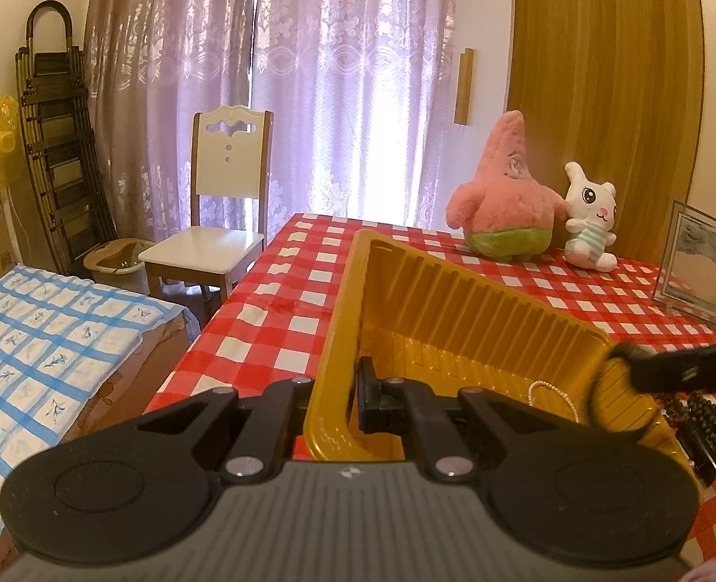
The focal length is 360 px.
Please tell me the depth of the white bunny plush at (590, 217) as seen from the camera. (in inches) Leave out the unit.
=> 20.3
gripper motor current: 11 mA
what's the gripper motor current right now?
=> 11 mA
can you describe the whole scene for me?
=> a black gripper is in front of a yellow-gold tray on a table with a red and white checked cloth, and two plush toys sit toward the back. behind the table there's a white chair, a folded ladder and a window with light lacy curtains. on the left is a surface covered with a blue and white checked cloth.
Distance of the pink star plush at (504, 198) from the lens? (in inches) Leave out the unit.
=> 19.6
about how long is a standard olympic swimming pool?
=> an olympic swimming pool is 50 meters long.
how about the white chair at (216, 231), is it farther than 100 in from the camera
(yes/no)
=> No
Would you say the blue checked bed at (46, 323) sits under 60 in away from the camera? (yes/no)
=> Yes
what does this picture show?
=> it shows a robot gripper at a yellow-gold tray on a red checked tablecloth, in a room with plush toys, a chair and curtains.
